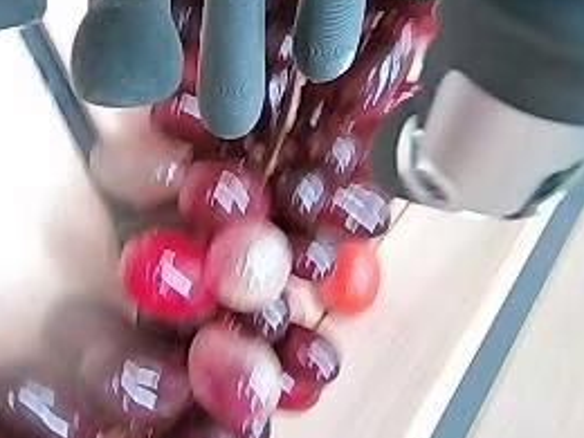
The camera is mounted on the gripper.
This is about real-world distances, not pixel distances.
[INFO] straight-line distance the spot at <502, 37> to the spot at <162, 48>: 0.07 meters
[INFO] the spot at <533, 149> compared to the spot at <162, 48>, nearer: The spot at <533, 149>
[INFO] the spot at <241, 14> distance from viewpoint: 0.15 meters
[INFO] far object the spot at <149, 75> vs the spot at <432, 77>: The spot at <149, 75>
